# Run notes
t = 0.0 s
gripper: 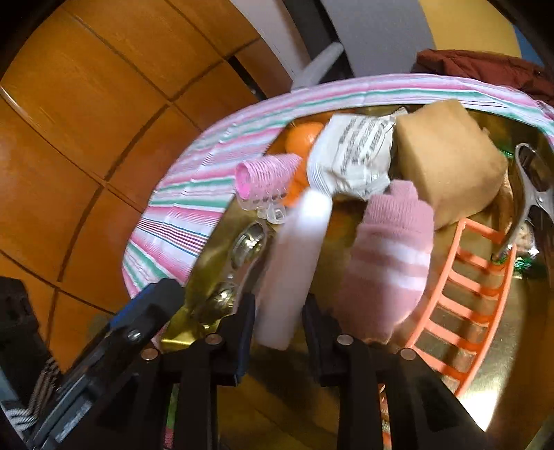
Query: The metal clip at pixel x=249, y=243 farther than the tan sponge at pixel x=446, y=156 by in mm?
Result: Depth difference is 95 mm.
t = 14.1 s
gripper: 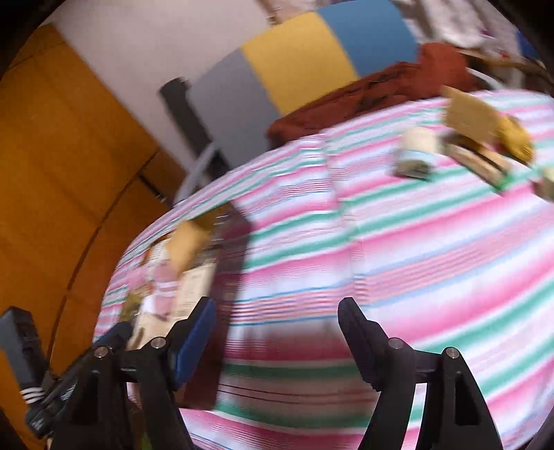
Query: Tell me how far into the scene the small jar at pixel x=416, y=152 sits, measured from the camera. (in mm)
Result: Roughly 183 mm from the viewpoint.
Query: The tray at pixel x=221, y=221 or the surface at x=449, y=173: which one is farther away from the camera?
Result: The tray at pixel x=221, y=221, it's more distant.
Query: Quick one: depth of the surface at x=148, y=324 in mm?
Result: Its depth is about 233 mm.
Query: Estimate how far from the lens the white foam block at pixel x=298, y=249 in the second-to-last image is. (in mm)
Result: About 123 mm.
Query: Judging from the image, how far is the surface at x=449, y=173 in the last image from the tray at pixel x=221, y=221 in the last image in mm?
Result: Around 309 mm.
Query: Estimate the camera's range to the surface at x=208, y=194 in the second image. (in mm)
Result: Maybe 506 mm.
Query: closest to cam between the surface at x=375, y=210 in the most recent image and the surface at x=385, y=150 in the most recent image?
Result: Going with the surface at x=375, y=210 in the most recent image.
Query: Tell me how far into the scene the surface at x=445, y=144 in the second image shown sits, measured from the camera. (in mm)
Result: Estimated at 191 mm.
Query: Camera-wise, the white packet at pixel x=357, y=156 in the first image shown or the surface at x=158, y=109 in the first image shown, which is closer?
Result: The white packet at pixel x=357, y=156 in the first image shown is the nearer one.
